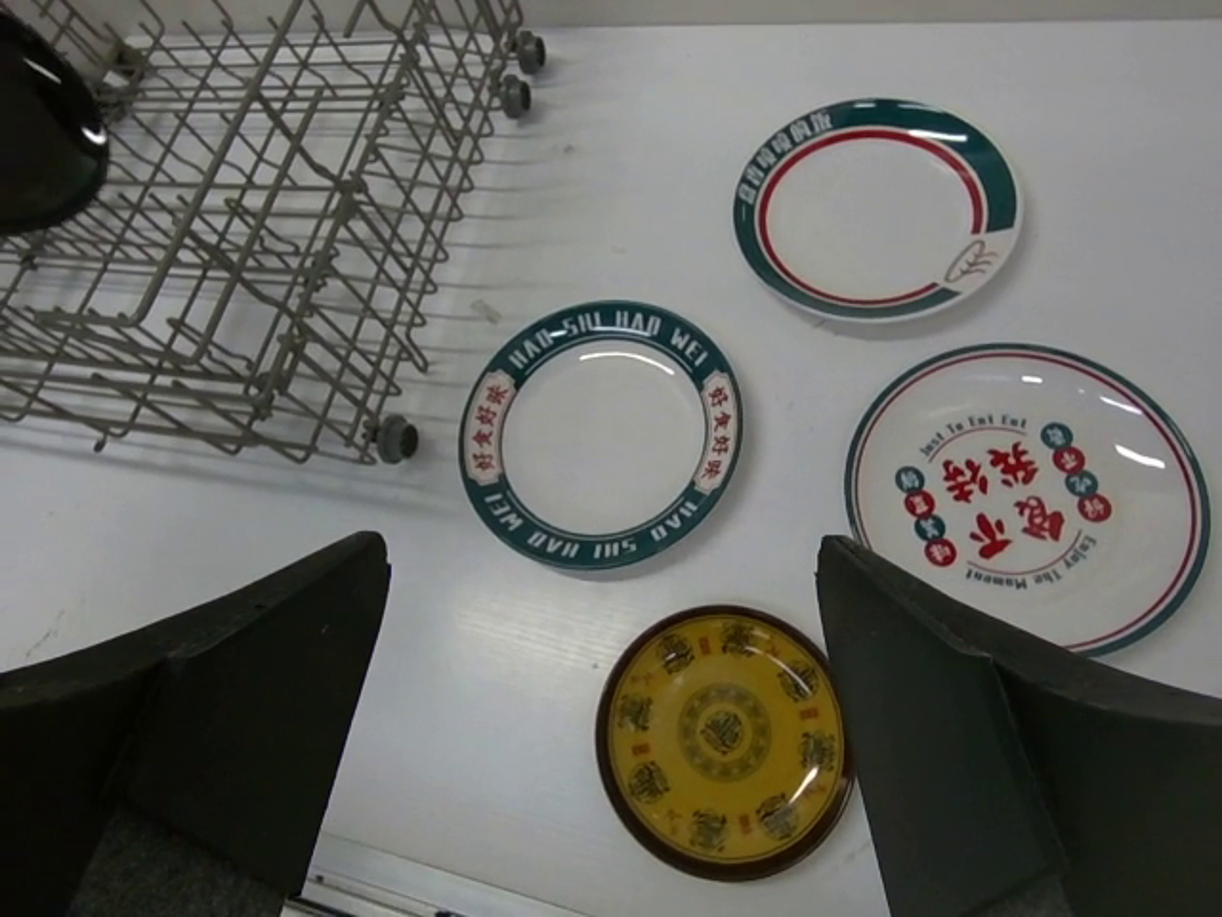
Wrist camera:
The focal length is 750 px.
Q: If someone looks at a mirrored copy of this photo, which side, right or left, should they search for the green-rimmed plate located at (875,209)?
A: Left
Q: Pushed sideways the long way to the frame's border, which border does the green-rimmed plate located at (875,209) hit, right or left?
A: Left
